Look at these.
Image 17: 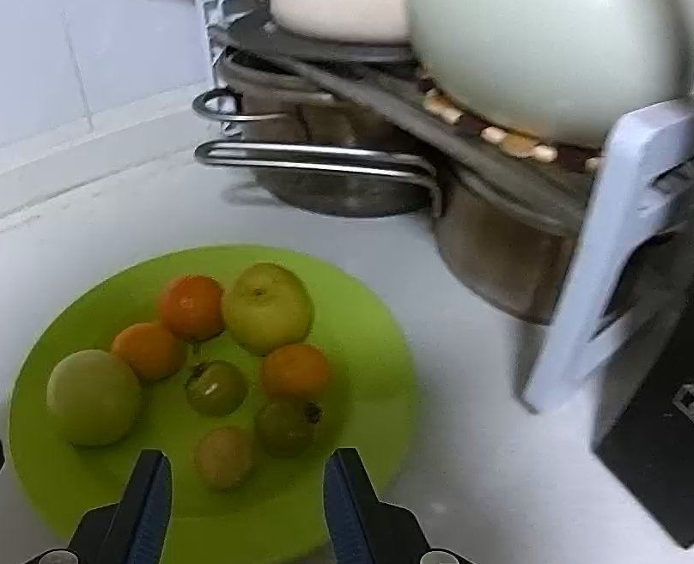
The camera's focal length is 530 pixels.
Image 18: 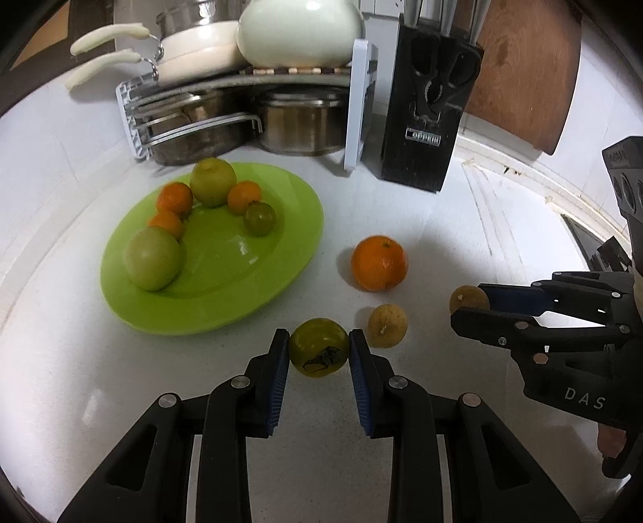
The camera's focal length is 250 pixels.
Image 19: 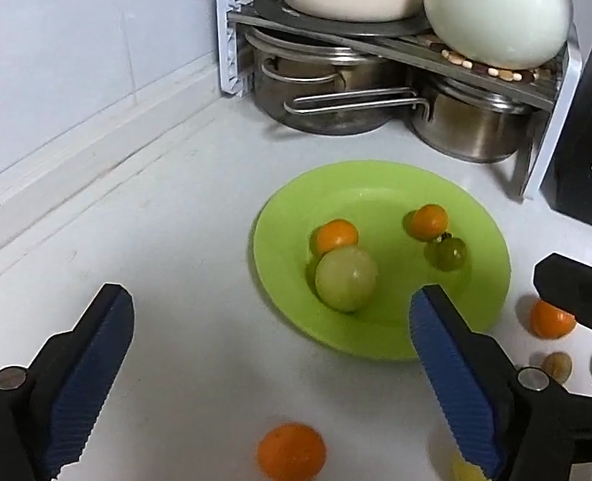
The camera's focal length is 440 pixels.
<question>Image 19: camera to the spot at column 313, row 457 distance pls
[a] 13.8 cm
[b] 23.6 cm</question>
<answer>[b] 23.6 cm</answer>
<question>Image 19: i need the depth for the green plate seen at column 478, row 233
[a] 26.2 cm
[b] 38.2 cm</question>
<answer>[b] 38.2 cm</answer>
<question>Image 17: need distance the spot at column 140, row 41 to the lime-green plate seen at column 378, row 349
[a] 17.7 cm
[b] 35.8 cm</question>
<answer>[b] 35.8 cm</answer>
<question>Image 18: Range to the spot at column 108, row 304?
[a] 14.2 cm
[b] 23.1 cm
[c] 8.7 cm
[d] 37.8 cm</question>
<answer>[a] 14.2 cm</answer>
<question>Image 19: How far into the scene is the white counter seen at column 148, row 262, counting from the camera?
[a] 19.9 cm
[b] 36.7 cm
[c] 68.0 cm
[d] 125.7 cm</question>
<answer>[b] 36.7 cm</answer>
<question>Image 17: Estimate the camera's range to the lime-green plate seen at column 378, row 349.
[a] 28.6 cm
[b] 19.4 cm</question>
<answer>[a] 28.6 cm</answer>
